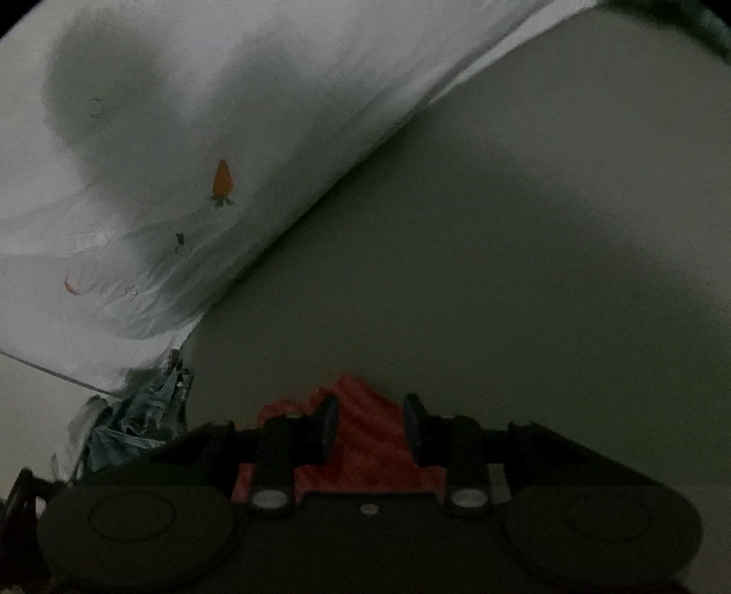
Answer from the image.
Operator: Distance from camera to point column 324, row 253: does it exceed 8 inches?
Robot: Yes.
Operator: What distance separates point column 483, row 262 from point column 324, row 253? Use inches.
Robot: About 8.5 inches.
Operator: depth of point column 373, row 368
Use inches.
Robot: About 10.8 inches.
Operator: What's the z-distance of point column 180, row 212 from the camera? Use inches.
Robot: About 16.5 inches.
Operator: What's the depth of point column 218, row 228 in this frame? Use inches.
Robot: About 17.6 inches.
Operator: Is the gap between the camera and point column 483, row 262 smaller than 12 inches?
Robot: Yes.
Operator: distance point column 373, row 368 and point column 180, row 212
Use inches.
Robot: About 14.5 inches.
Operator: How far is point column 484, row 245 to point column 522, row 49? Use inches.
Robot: About 12.1 inches.
